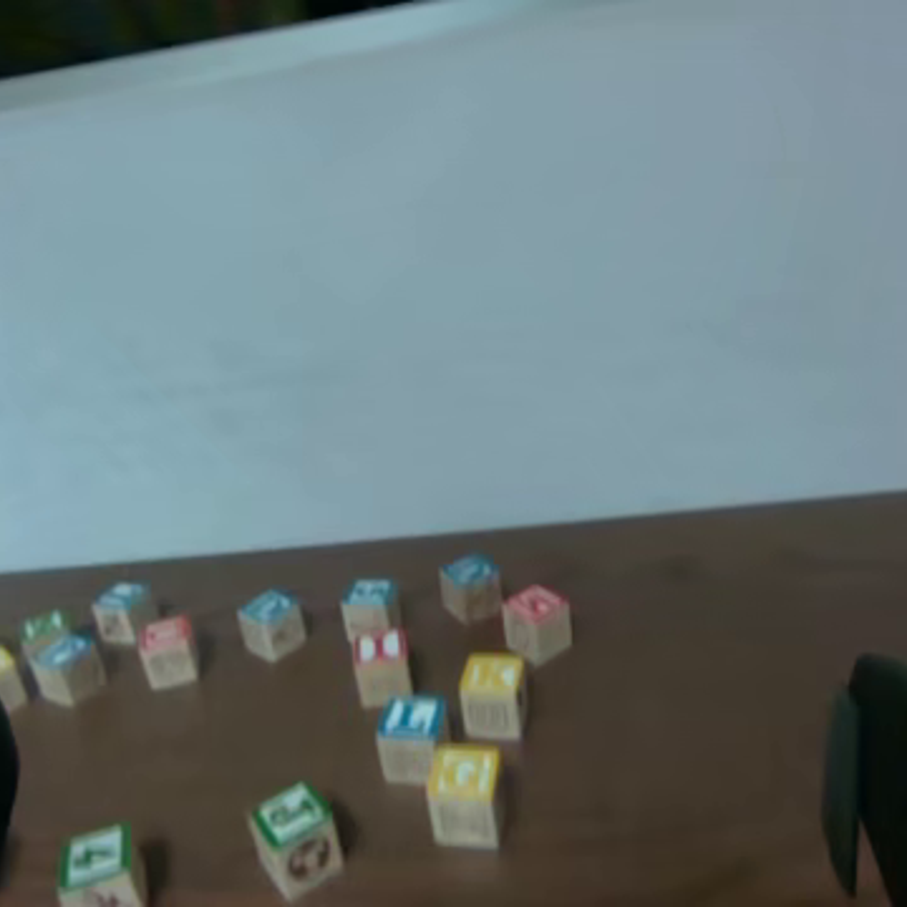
- Looking at the wrist camera feed, what's the up/down separation between the yellow block seen at (467, 767) and the gripper's pointing line? (Unit: millimeters) No need to be exact. Tell me briefly.
- 215 mm down relative to the gripper axis.
- Along the approach direction, how far must the gripper still advance to reach the yellow block seen at (467, 767)? (Unit: millimeters) No need to be exact. Tell me briefly.
- It's 207 mm.
- Left/right offset of the yellow block seen at (467, 767) with respect to the end effector? (Unit: millimeters) No need to be exact. Tell me briefly.
- From here, 27 mm right.
